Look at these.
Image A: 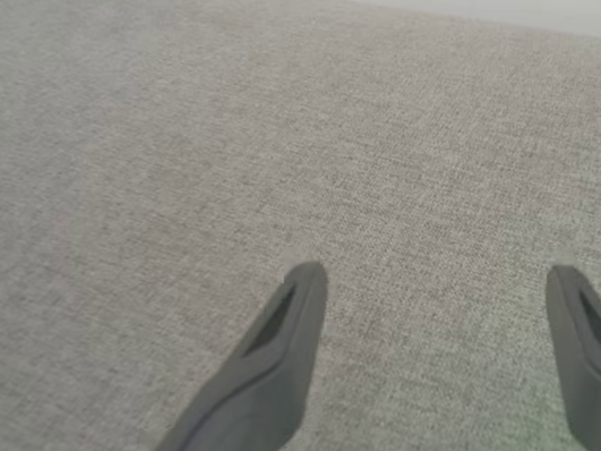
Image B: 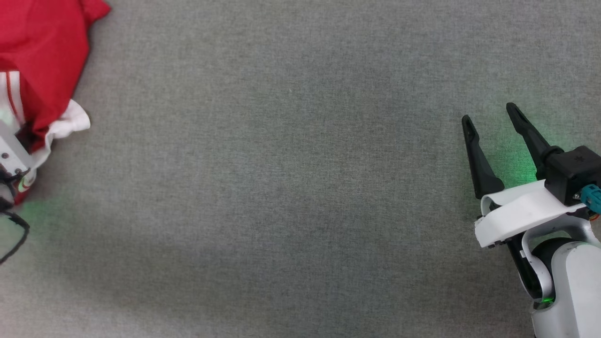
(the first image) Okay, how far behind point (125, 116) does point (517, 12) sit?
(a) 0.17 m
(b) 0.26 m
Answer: a
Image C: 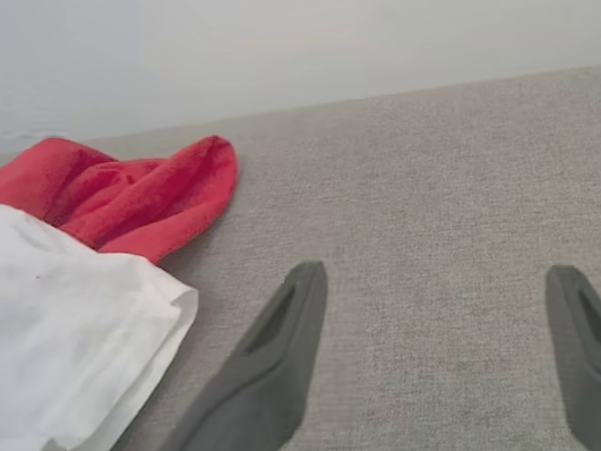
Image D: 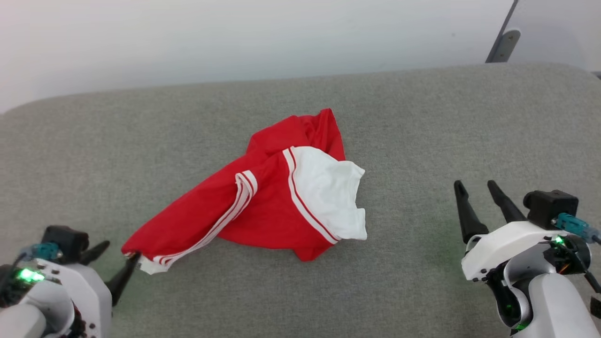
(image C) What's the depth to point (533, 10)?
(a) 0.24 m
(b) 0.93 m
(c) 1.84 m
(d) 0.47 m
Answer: d
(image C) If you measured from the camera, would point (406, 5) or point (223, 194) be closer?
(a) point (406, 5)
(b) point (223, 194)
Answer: b
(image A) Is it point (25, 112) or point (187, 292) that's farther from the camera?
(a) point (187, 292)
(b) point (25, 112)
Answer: b
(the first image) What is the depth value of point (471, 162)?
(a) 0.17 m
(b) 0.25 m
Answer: a
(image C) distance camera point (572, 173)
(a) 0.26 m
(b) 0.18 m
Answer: a
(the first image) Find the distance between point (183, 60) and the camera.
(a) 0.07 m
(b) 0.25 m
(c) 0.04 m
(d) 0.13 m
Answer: b
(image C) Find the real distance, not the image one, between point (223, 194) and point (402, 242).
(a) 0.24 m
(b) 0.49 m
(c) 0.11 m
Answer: c
